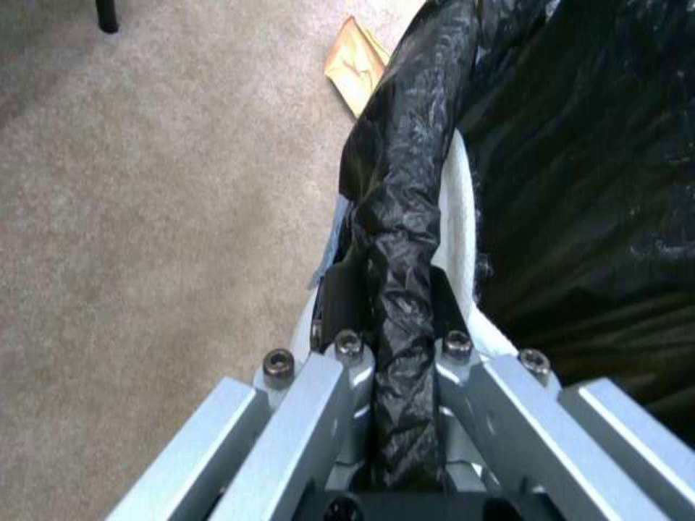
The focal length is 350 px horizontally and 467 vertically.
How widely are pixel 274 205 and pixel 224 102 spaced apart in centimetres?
15.9

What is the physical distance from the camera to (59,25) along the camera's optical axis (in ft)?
1.655

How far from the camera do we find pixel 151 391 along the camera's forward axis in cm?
38.7

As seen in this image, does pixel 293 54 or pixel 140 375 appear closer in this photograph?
pixel 140 375

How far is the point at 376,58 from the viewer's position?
65.5 centimetres

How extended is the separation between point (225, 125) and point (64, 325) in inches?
11.71

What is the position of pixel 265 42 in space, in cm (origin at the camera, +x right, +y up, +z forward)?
(-15.0, 30.4, 66.0)

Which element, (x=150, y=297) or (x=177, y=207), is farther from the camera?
(x=177, y=207)

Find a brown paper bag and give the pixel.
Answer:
(356,62)

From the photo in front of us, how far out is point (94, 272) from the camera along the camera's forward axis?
406 mm

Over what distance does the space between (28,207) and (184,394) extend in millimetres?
241

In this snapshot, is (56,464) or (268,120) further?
(268,120)

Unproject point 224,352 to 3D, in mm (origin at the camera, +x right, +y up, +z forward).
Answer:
(-148, -84, 431)

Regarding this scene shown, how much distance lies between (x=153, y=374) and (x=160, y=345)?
0.026 metres

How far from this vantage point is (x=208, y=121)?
0.544 metres

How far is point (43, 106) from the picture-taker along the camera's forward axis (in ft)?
1.488

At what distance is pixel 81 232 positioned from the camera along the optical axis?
416mm

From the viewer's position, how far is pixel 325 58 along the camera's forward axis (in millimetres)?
711
